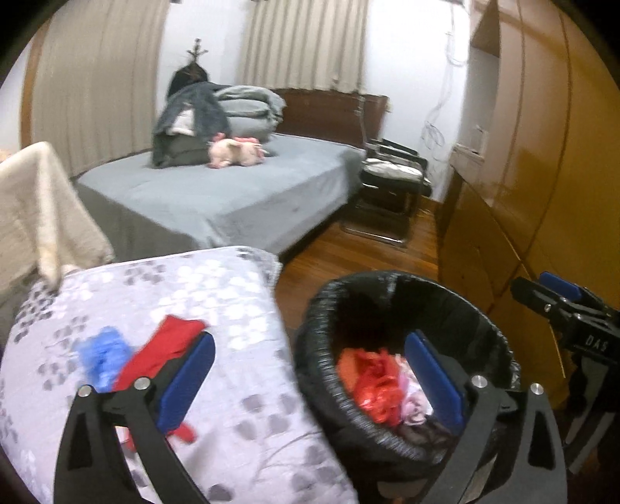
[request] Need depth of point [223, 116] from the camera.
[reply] about 1118 mm
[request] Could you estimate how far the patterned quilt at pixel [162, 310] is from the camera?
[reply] about 303 mm
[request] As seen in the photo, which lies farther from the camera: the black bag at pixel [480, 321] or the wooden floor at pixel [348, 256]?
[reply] the wooden floor
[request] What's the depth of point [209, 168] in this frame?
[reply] about 1077 mm
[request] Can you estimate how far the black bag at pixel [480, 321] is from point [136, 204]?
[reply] about 1111 mm
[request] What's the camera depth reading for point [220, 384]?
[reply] about 232 mm
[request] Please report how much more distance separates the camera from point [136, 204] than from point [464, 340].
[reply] about 378 mm
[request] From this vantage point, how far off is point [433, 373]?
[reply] about 82 mm
